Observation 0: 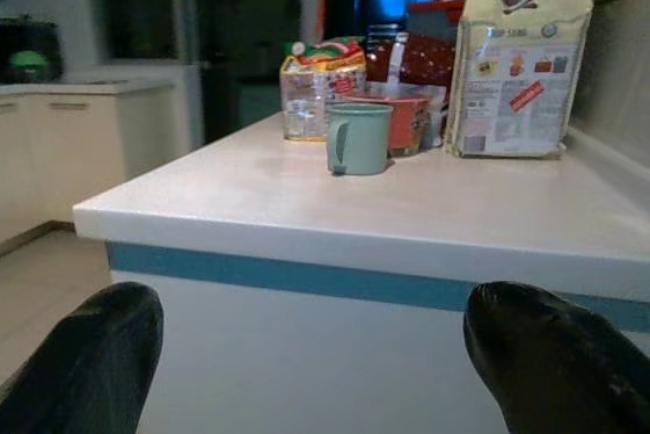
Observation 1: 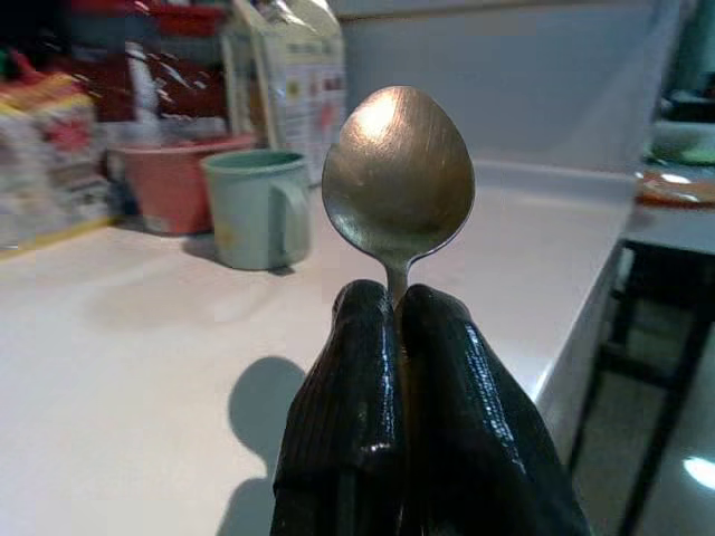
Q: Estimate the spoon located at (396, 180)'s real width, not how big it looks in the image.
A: 4.2 cm
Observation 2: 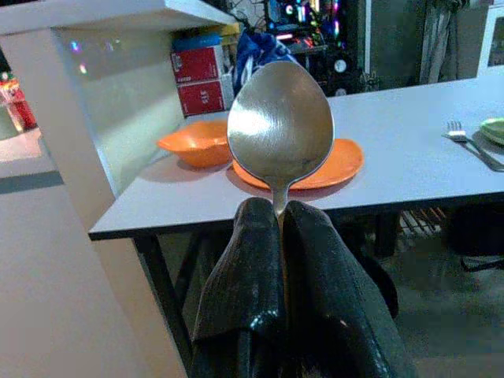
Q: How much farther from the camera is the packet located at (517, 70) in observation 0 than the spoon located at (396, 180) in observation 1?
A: 47.5 cm
